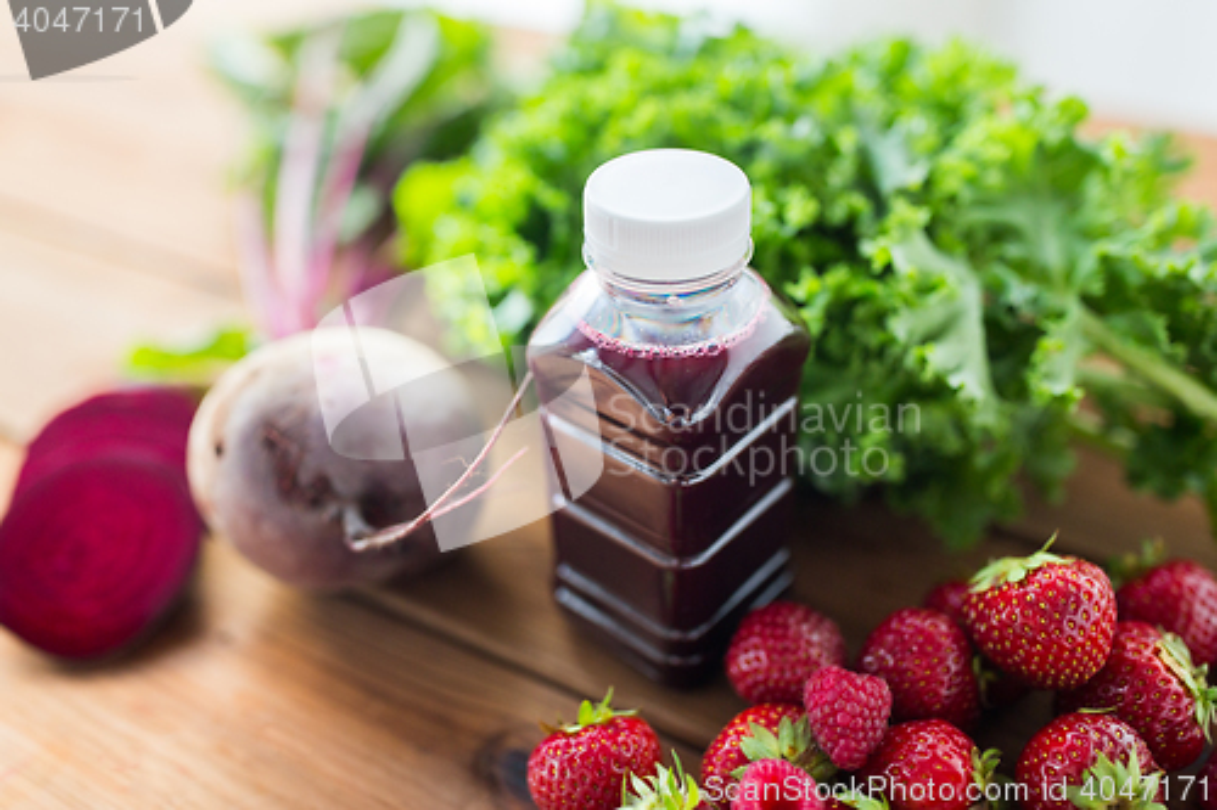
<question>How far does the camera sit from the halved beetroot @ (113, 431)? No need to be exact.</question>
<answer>About 443 millimeters.</answer>
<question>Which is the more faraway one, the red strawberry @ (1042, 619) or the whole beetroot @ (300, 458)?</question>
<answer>The whole beetroot.</answer>
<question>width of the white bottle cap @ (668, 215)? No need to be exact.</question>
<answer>About 36 millimeters.</answer>
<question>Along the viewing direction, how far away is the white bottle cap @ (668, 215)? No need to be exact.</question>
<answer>About 322 millimeters.</answer>
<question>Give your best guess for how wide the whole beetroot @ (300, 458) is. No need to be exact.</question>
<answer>About 70 millimeters.</answer>
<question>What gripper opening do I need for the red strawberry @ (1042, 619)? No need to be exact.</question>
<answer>About 34 millimeters.</answer>
